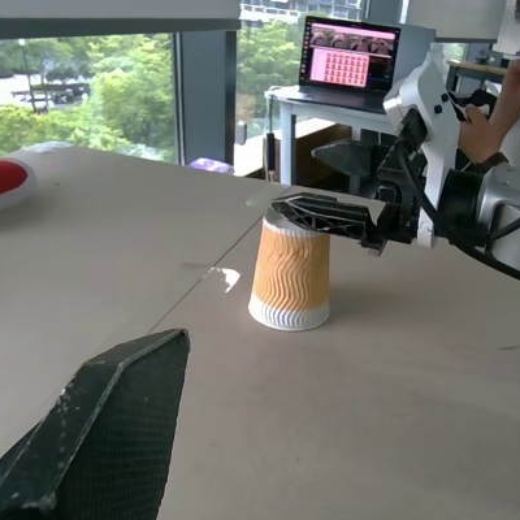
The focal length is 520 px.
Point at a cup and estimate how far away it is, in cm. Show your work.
Position in the image: (291, 285)
Edge pixels: (256, 267), (329, 279)
Span in pixels = √((329 - 256)² + (279 - 267)²) = 74 px
True span ≈ 5.9 cm
Distance from the camera = focal length × true span / span in pixels = 520 × 5.9 / 74 = 41.5 cm
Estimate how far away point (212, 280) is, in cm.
47.2
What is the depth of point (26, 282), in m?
0.432
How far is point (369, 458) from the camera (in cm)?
31.8
